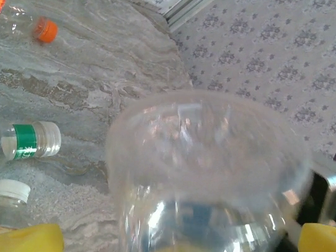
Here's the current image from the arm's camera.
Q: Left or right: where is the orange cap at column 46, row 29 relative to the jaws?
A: Left, that's it.
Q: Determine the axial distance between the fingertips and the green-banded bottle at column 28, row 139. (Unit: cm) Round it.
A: 16 centimetres or so.
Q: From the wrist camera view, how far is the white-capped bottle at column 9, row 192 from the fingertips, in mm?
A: Estimated at 201 millimetres.
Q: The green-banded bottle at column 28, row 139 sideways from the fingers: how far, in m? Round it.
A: 0.16 metres to the left, more or less.
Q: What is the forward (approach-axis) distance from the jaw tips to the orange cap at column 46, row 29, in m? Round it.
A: Approximately 0.30 metres.
